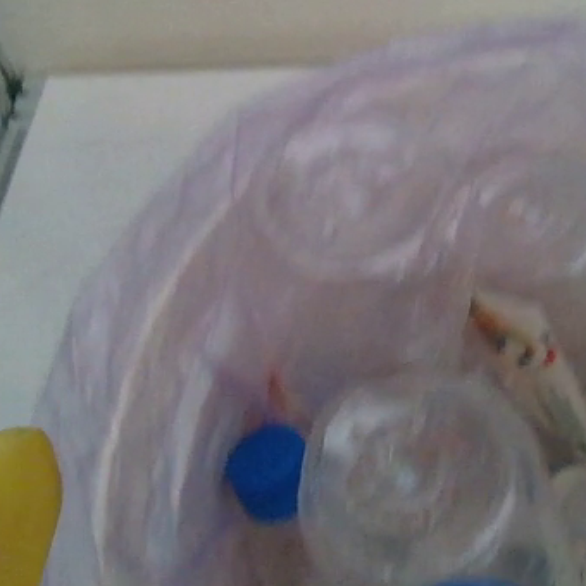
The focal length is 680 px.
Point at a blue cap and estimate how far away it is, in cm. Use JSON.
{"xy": [266, 461], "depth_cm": 22.7}
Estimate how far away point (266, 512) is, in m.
0.22
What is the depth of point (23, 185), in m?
0.58
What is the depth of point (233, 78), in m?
0.65
